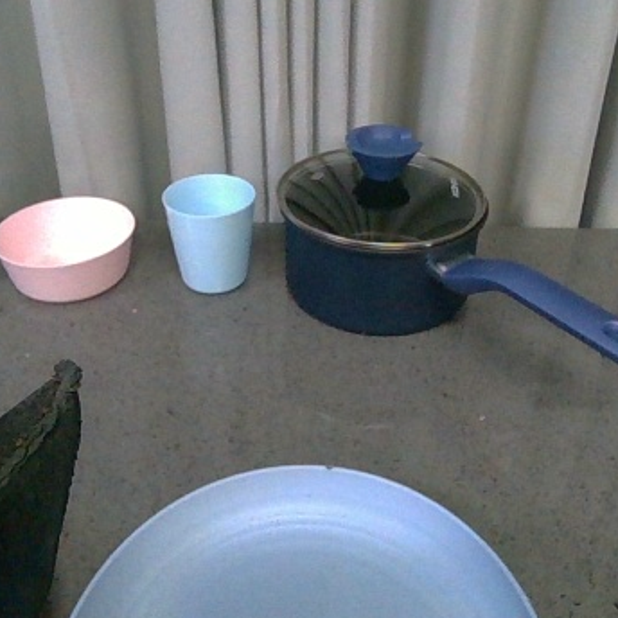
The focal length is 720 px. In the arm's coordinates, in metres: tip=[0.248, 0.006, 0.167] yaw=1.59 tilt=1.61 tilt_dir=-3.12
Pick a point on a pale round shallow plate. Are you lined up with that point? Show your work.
Pale round shallow plate: pixel (297, 561)
Spot straight below the gripper: below the picture
Offset right in the picture ≈ -0.024 m
Offset up in the picture ≈ 0.176 m
Picture right, in the arm's axes = (cos(yaw), sin(yaw)) = (cos(1.59), sin(1.59)) = (-0.019, 1.000)
Picture up, in the arm's axes = (-sin(yaw), cos(yaw)) = (-1.000, -0.019)
Move = offset right × picture right + offset up × picture up = -0.024 × (-0.019, 1.000) + 0.176 × (-1.000, -0.019) = (-0.176, -0.027) m
New position = tip + move = (0.248, 0.006) + (-0.176, -0.027) = (0.072, -0.021) m
Distance to move = √((-0.176)² + (-0.027)²) = 0.178 m
Lined up (within 0.02 m)? 0.178 ≥ 0.02, so no
